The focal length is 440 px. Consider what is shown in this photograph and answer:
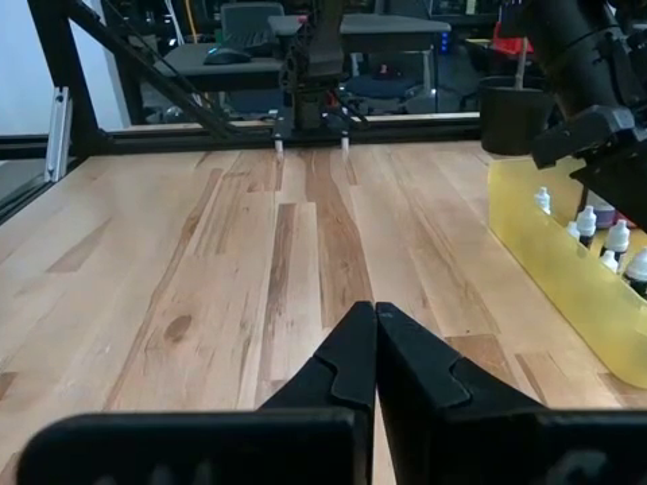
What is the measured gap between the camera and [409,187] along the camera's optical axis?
1.864 feet

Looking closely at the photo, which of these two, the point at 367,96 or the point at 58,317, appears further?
the point at 367,96

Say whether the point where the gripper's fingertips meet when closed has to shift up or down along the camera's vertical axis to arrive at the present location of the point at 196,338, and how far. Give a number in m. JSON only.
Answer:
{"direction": "down", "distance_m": 0.054}

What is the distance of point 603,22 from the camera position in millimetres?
305

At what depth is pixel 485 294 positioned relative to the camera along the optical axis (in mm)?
361

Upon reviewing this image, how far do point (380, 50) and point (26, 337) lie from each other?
111.9 centimetres

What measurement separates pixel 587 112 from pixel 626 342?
0.477ft

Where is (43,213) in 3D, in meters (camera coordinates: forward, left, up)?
(0.544, 0.346, 0.036)

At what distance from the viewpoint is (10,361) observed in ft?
1.04

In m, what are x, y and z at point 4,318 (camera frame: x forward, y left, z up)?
(0.360, 0.261, -0.062)

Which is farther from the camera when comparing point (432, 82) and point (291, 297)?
point (432, 82)

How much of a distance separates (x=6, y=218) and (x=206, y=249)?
0.913 feet

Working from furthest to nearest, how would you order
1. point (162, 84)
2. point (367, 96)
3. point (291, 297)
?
point (367, 96), point (162, 84), point (291, 297)

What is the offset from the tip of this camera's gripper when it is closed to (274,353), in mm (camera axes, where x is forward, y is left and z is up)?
(205, 49, -61)

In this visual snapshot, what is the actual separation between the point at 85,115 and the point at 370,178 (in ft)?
1.59

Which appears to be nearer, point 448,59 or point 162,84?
point 162,84

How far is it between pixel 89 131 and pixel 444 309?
2.170ft

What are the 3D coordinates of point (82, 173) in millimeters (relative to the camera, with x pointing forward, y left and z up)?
(672, 367, 106)

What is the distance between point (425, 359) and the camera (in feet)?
0.24

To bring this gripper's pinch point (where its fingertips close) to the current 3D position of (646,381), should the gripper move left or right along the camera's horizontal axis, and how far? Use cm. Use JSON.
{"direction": "right", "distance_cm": 18.8}

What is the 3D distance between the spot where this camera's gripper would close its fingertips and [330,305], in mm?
254

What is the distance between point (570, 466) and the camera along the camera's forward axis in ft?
0.12

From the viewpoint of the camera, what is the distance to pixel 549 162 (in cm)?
28.4

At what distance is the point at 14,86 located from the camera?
1.49m

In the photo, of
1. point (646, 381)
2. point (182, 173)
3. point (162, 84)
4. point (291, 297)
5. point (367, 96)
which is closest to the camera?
point (646, 381)

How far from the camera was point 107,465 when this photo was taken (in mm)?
36

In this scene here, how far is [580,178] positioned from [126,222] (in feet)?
1.53
